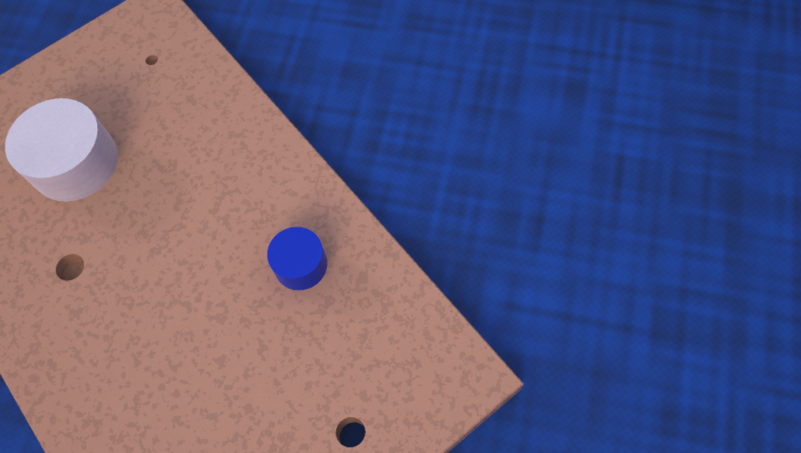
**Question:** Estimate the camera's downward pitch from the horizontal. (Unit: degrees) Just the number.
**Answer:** 65

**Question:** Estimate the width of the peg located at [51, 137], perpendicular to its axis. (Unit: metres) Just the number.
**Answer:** 0.03

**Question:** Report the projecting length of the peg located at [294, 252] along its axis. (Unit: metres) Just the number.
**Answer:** 0.01

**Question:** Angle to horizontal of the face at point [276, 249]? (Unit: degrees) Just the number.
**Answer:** 0

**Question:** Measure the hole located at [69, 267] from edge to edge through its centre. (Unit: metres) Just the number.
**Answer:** 0.01

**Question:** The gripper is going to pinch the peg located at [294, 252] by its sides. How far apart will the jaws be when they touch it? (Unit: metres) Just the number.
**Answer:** 0.02

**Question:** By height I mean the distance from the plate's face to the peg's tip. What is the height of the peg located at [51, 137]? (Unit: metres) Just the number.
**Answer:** 0.02

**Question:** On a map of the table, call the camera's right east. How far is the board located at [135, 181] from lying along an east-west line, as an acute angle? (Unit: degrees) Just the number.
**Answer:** 51

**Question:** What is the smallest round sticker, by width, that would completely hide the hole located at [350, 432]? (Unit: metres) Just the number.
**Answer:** 0.01

